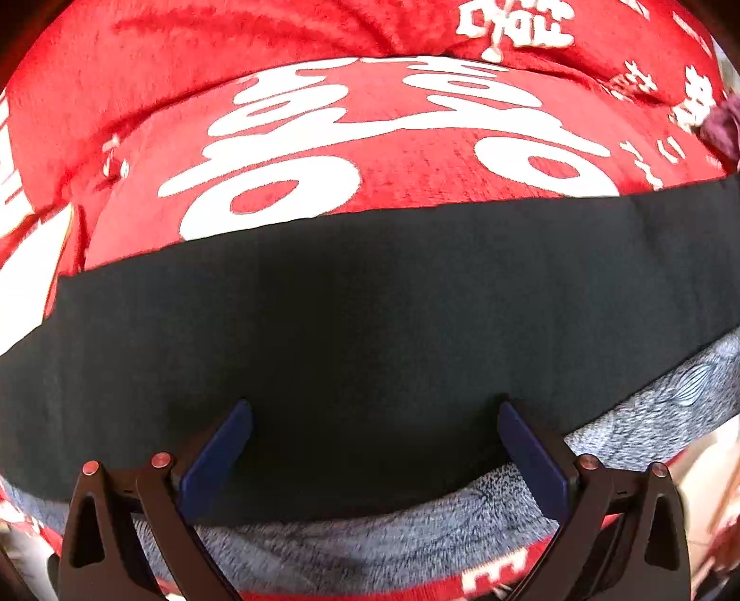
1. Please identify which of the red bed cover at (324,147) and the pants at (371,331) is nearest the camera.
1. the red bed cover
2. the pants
2. the pants
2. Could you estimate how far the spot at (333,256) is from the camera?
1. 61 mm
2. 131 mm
2. 131 mm
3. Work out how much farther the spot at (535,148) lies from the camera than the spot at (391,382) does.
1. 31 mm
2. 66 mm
2. 66 mm
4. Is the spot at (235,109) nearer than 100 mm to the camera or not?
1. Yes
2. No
2. No
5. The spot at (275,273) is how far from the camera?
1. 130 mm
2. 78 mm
1. 130 mm
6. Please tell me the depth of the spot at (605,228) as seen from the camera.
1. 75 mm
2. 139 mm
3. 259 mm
2. 139 mm
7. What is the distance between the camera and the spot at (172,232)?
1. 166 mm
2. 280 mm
1. 166 mm
